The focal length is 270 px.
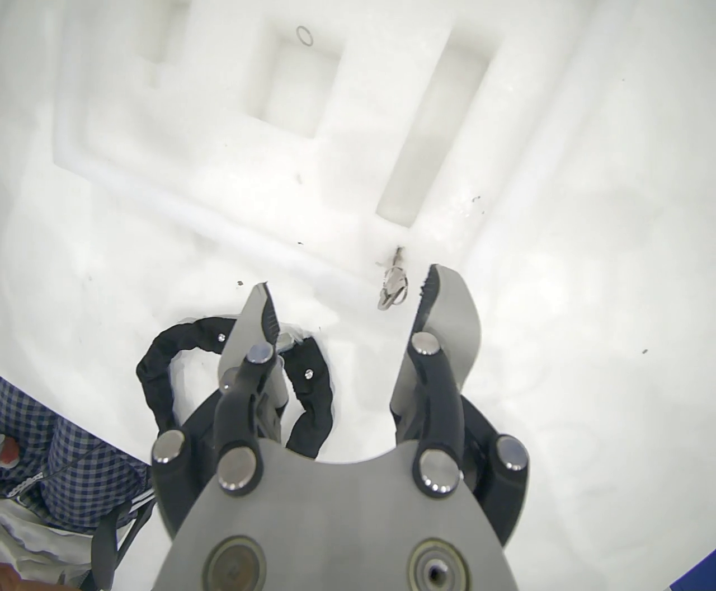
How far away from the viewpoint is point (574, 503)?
0.728 feet

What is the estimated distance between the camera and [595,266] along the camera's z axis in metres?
0.17

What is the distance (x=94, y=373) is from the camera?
299 mm

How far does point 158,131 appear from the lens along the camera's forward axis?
166mm

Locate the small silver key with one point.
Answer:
(394, 282)

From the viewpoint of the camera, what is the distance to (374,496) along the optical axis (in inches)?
2.08

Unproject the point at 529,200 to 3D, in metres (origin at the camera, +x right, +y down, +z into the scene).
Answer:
(0.104, -0.047, 0.145)

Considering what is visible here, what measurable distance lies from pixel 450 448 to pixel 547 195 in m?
0.17

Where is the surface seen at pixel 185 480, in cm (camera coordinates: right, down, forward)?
(-3.9, 4.8, 6.2)

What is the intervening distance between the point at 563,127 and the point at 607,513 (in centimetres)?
34.6

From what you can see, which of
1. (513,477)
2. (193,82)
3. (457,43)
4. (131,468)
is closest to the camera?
(513,477)

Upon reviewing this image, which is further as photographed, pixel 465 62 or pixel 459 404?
pixel 465 62

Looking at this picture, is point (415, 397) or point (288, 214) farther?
point (288, 214)

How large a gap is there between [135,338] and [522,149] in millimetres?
359

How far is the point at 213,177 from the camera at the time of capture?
0.17 m

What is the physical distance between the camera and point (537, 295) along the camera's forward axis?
7.18 inches

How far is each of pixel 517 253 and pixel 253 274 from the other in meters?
0.20

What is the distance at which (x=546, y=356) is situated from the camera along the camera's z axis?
0.19 meters
